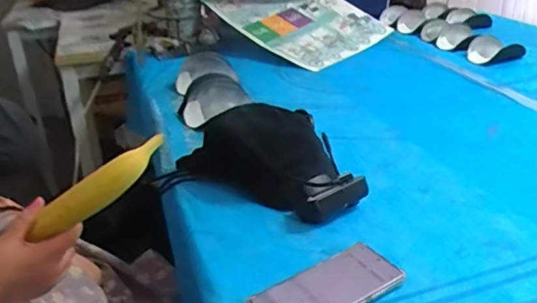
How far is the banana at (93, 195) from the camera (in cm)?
61.1
